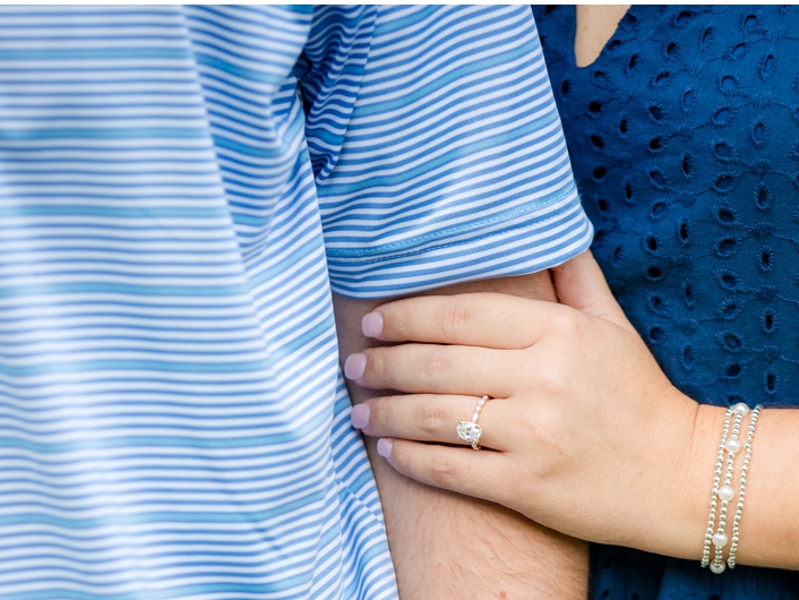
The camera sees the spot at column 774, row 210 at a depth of 46.8 cm.
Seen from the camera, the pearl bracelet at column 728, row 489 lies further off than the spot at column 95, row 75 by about 10.7 cm.
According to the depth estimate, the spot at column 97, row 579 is 36.6 cm from the camera.
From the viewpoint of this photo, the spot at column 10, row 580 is 36.5 cm away.
